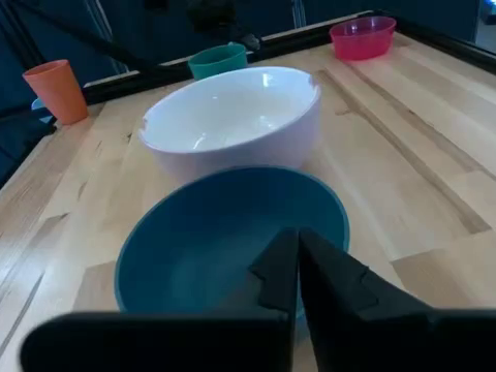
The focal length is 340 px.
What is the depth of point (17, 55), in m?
0.638
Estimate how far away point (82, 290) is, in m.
0.299
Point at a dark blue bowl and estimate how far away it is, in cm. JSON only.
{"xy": [198, 239], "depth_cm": 27.0}
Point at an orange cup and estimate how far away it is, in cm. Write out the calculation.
Location: (52, 81)
Edge pixels: (43, 64), (70, 123)
Size in the image = sqrt((70 - 43)**2 + (123 - 64)**2) = 65 px
True size ~ 11.4 cm
Depth = focal length * true size / size in the image = 340 * 11.4 / 65 = 59.6 cm
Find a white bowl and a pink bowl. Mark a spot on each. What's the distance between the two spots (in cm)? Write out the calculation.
White bowl: pixel (238, 120), depth ~ 41.1 cm
Pink bowl: pixel (362, 36), depth ~ 58.3 cm
Gap across the image ~ 27.1 cm
Depth gap = 58.3 - 41.1 = 17.2 cm
Distance = sqrt(gap across the image**2 + depth gap**2) = sqrt(27.1**2 + 17.2**2) = 32.1 cm
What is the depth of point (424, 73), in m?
0.510
